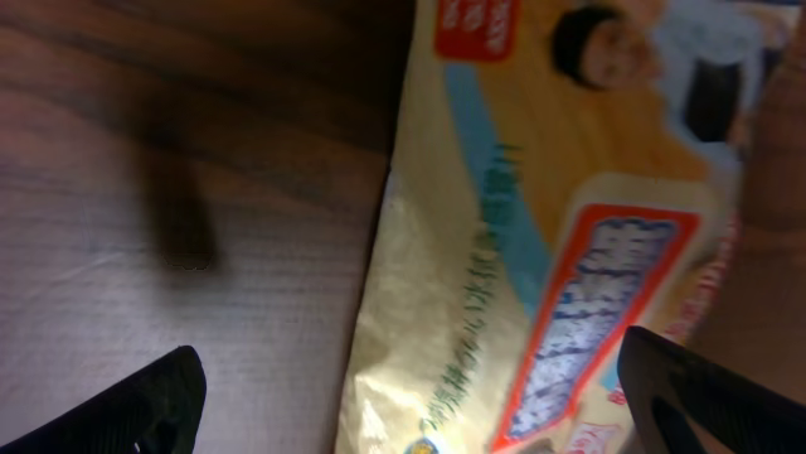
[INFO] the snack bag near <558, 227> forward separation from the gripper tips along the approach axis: 21 mm
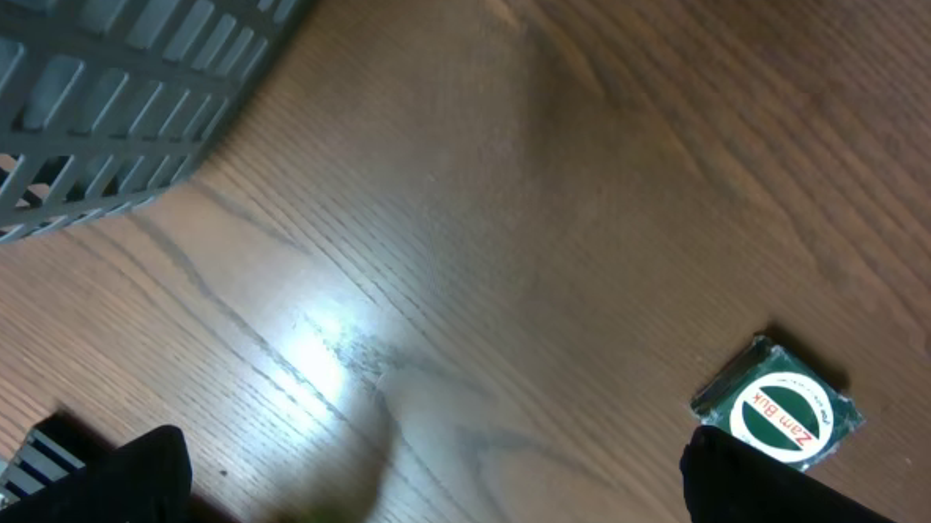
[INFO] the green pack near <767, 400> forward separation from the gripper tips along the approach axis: 159 mm
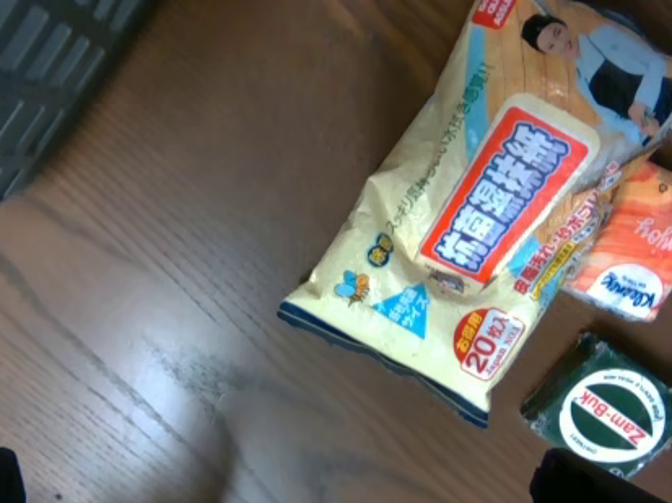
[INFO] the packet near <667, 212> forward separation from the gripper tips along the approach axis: 185 mm
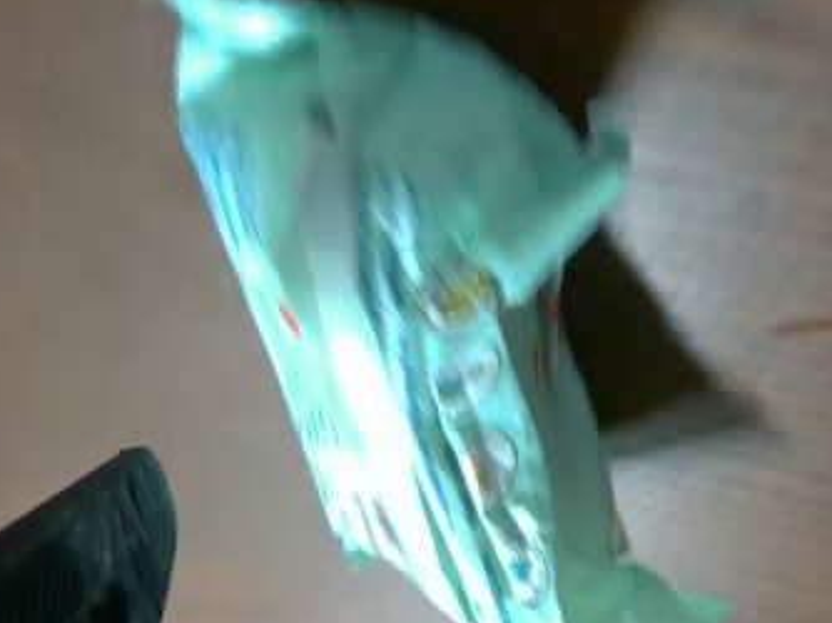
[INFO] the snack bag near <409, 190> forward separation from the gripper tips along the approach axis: 18 mm
